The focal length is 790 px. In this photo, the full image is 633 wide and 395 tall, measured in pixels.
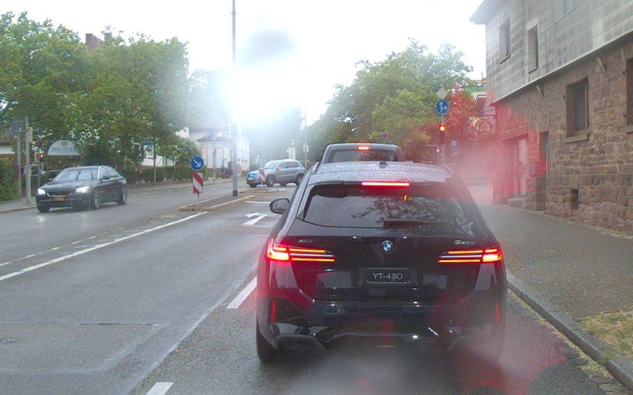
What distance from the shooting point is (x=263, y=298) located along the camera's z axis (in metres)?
5.33

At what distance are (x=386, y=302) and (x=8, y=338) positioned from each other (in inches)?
149

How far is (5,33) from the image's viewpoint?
57.0 meters

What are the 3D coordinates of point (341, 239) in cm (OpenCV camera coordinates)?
(17, 27, 531)

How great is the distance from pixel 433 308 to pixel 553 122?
51.7 feet

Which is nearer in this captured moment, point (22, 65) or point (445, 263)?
point (445, 263)

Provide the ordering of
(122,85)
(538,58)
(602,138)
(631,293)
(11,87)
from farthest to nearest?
(122,85) > (11,87) > (538,58) > (602,138) > (631,293)

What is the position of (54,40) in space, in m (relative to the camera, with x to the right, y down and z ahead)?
(-18.41, -10.60, 57.34)

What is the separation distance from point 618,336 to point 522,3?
54.9ft

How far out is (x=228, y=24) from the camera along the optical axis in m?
31.9

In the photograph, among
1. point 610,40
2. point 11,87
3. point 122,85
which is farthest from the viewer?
point 122,85

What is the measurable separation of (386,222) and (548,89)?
52.8ft

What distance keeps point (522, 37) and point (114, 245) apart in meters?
12.8

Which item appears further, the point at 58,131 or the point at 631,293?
the point at 58,131

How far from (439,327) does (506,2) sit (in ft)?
66.3

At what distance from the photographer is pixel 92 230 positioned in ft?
60.5

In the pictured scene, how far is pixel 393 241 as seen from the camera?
5228 millimetres

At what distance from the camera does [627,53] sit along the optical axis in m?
14.6

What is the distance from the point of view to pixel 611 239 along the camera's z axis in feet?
44.4

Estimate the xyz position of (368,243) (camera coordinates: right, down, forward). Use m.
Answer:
(0.35, 0.30, 5.31)

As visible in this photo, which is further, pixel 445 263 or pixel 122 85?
pixel 122 85

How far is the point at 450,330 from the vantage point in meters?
5.22

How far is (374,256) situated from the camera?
17.4 ft
